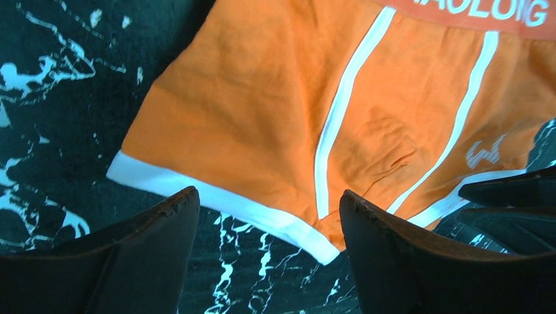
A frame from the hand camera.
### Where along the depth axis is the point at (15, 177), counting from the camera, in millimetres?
141

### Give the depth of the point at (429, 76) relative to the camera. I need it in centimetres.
19.2

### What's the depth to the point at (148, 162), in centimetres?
15.4

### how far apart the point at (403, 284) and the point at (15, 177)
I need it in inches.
7.1

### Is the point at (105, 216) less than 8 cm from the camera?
No

